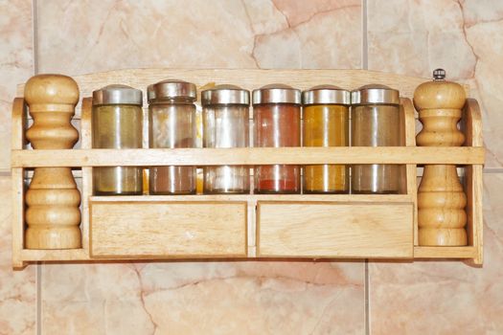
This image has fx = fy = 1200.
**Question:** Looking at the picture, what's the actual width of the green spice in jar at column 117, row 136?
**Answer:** 44 mm

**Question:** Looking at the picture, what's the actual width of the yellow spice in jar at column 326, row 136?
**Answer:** 41 mm

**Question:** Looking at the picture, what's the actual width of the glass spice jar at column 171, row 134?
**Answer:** 42 mm

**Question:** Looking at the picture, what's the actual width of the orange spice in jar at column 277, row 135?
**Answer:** 41 mm

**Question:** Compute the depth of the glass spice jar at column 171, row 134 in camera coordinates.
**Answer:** 1099 mm

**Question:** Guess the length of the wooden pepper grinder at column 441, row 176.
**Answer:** 162 mm

